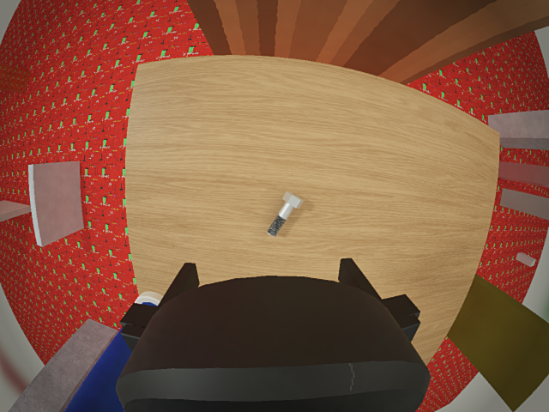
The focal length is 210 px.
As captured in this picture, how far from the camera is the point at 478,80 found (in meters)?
0.94

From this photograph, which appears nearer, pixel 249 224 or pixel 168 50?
pixel 249 224

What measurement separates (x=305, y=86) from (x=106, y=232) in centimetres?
142.4

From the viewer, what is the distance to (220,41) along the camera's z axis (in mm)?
583

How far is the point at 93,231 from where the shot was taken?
3.520 feet

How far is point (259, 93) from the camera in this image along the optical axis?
0.930ft

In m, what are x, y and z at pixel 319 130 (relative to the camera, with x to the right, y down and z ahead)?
(0.066, -0.112, 0.297)

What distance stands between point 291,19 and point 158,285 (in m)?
0.74

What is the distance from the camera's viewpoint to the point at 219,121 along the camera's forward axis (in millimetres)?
289

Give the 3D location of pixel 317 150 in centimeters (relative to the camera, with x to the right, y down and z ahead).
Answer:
(6.4, -8.1, 30.3)

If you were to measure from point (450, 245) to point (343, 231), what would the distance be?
0.28 m

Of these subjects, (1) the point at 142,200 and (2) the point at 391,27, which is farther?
(2) the point at 391,27

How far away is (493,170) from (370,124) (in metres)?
0.39

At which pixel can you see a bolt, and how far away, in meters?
(285, 212), 0.299 meters

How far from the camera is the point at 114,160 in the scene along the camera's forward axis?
0.99 meters

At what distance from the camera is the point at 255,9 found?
407 mm

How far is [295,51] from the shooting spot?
64.7 centimetres

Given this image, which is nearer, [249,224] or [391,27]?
[249,224]
